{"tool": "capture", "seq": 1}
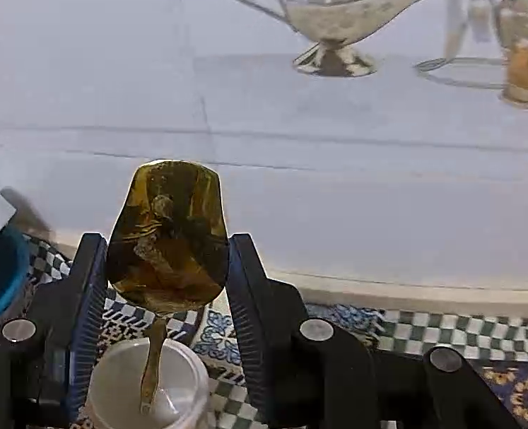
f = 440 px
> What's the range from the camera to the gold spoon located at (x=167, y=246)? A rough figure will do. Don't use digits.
eleven centimetres
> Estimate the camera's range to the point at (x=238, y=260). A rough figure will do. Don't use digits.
eleven centimetres
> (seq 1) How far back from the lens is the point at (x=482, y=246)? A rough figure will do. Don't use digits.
thirty-five centimetres
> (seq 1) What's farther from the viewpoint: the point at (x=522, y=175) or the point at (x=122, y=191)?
the point at (x=122, y=191)
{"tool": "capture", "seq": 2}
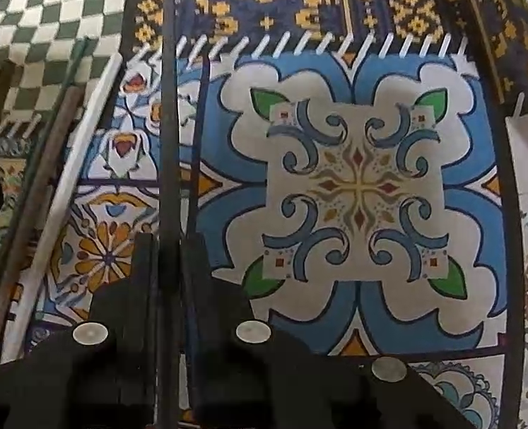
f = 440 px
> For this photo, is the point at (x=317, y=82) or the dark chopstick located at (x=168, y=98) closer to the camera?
the dark chopstick located at (x=168, y=98)
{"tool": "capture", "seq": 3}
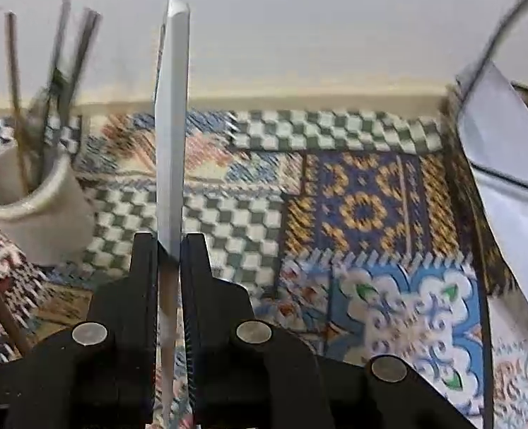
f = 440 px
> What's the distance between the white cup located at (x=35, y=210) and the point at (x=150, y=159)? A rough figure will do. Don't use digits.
sixteen centimetres
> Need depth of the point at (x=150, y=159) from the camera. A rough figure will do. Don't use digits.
forty-five centimetres
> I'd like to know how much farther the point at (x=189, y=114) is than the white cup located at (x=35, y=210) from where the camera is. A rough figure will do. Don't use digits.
fifteen centimetres
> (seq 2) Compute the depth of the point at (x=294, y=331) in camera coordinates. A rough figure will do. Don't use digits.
sixteen centimetres
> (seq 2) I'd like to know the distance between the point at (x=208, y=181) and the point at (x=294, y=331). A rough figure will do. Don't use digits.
seven centimetres
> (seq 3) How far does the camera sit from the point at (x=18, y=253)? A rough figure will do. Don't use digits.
thirty-eight centimetres
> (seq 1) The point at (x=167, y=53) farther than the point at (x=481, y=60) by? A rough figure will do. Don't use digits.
five centimetres
